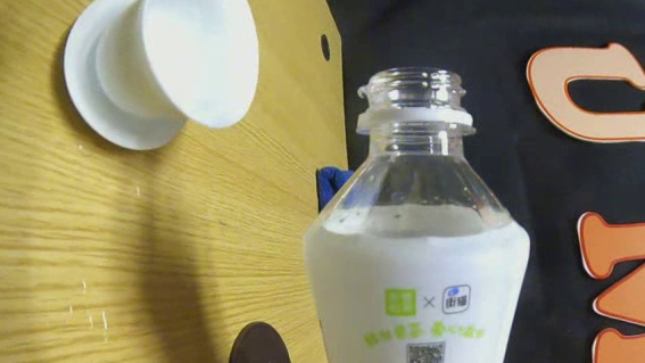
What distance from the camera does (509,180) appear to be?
0.55m

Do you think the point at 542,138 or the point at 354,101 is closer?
the point at 542,138

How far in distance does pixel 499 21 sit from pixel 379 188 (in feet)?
2.65

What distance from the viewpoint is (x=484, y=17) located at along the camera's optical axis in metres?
0.69

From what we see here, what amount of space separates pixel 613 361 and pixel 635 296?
12.9 centimetres

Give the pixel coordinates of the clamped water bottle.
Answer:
(418, 306)

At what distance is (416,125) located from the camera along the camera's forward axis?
8.9cm

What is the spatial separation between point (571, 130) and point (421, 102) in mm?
614

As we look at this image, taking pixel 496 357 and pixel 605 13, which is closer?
pixel 496 357

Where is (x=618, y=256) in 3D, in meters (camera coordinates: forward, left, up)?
(0.433, -0.468, -0.118)

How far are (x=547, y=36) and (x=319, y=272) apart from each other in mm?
819

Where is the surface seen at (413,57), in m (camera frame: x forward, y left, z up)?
(0.693, -0.167, 0.292)

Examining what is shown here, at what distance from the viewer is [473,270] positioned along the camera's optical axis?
70mm

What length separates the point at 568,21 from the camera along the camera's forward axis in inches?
25.06

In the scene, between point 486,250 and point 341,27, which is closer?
point 486,250

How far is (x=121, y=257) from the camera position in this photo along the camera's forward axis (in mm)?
152

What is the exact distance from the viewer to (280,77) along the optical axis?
42.7 centimetres

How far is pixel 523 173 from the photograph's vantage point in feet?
1.77
